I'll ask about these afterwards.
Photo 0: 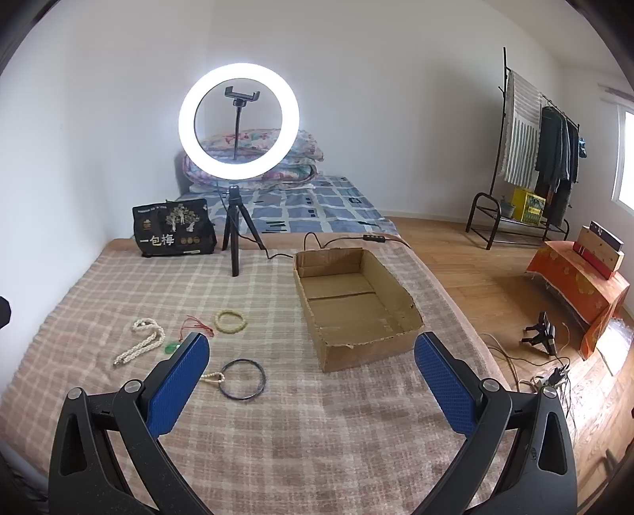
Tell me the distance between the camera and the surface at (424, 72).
Measured from the camera, the surface at (424, 72) is 1260 mm away.

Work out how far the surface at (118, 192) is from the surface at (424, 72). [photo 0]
distance from the surface at (118, 192) to the surface at (424, 72) is roughly 2031 mm

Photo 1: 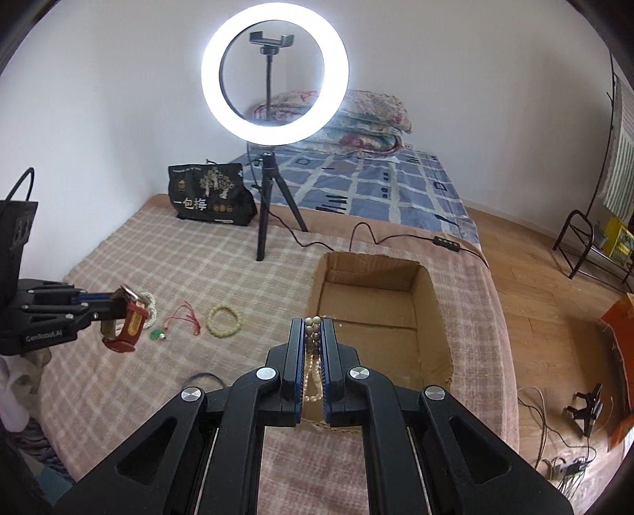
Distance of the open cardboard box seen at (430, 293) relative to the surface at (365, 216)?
As the crow flies, the surface at (365, 216) to the open cardboard box seen at (430, 293) is 349 mm.

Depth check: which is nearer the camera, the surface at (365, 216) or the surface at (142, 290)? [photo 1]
Between the surface at (365, 216) and the surface at (142, 290), the one that comes first in depth is the surface at (142, 290).

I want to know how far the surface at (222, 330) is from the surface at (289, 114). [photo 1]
The 3D distance between the surface at (222, 330) and the surface at (289, 114) comes to 1018 mm.

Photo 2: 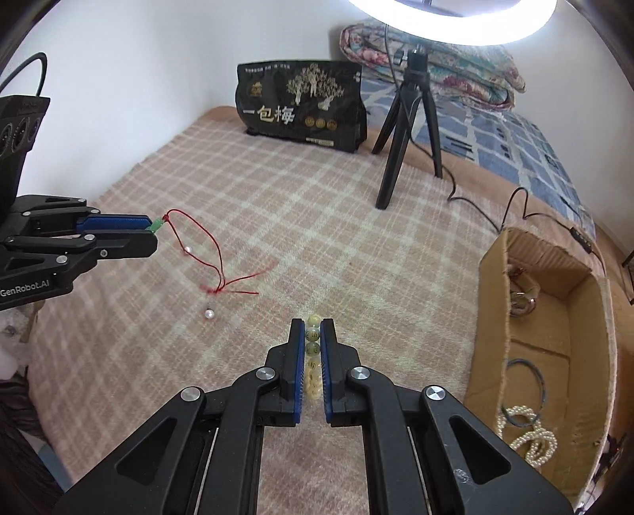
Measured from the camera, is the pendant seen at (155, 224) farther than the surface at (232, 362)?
No.

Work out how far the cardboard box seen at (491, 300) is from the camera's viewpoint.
The depth at the cardboard box seen at (491, 300) is 165 mm.

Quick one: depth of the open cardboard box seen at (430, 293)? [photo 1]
Measured from the camera, the open cardboard box seen at (430, 293) is 323 mm away.

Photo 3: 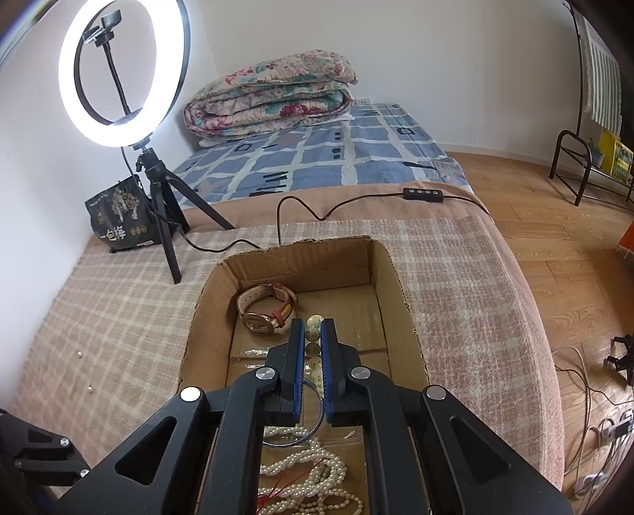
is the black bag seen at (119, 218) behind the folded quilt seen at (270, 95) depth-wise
No.

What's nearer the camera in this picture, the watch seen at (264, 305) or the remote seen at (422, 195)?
Of the watch seen at (264, 305) and the remote seen at (422, 195), the one in front from the camera's view is the watch.

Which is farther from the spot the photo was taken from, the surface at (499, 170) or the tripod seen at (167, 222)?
Comparing how far the surface at (499, 170) and the tripod seen at (167, 222) are from the camera, the farther is the surface at (499, 170).

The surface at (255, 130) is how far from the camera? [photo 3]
The camera is separated from the surface at (255, 130) by 897 mm.

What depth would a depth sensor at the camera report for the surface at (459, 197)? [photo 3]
The surface at (459, 197) lies at roughly 349 mm from the camera.

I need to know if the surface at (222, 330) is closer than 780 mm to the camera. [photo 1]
Yes.

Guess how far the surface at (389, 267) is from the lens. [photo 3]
The estimated depth of the surface at (389, 267) from the camera is 199 mm.

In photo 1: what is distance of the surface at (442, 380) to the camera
Looking through the camera, the surface at (442, 380) is about 229 mm away.

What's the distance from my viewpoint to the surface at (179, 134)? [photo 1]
In camera coordinates, the surface at (179, 134) has a depth of 683 mm.

